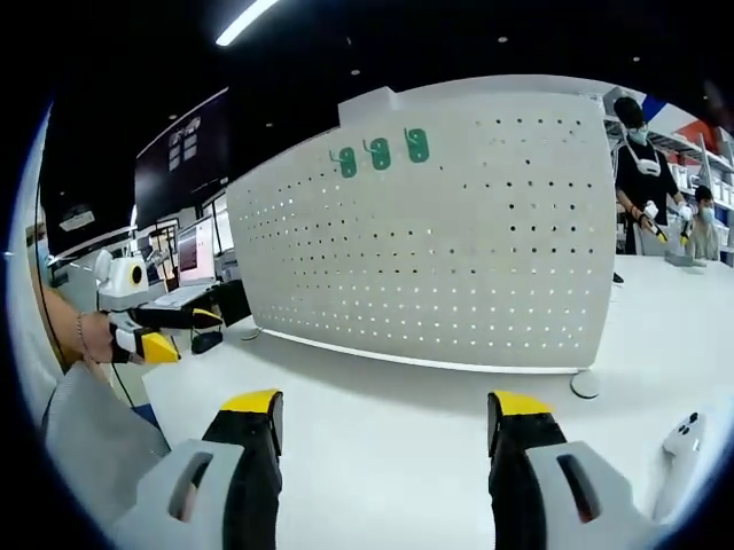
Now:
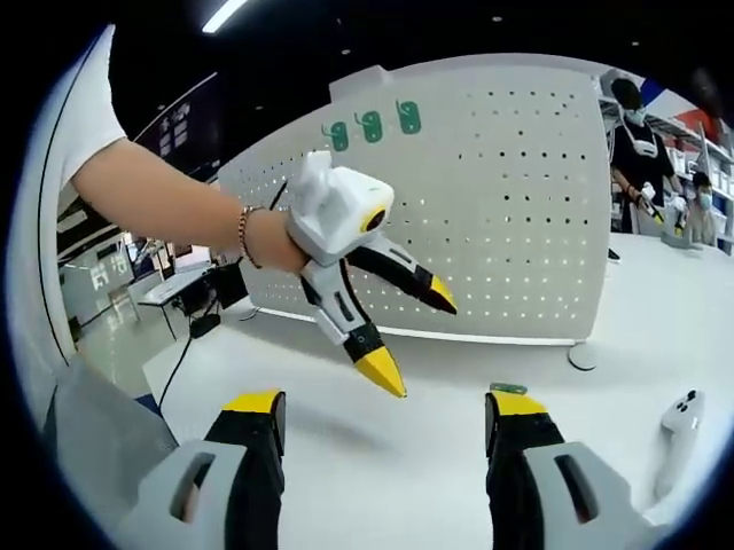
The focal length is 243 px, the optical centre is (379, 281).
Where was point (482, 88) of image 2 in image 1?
[490, 116]
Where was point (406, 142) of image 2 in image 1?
[414, 171]
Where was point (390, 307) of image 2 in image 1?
[393, 335]
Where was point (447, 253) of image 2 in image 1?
[452, 284]
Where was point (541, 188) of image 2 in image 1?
[548, 218]
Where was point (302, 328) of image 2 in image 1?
[304, 351]
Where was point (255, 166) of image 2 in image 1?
[263, 187]
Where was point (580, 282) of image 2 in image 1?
[584, 312]
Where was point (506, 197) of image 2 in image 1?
[512, 228]
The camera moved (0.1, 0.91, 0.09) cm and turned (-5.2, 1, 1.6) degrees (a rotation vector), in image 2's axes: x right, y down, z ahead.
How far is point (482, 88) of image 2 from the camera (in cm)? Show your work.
In image 1: (490, 116)
Lens distortion: too large to triangulate
Estimated depth ≈ 19.5 cm
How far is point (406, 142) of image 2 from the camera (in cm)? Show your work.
In image 1: (414, 171)
Lens distortion: too large to triangulate
Estimated depth ≈ 26.4 cm
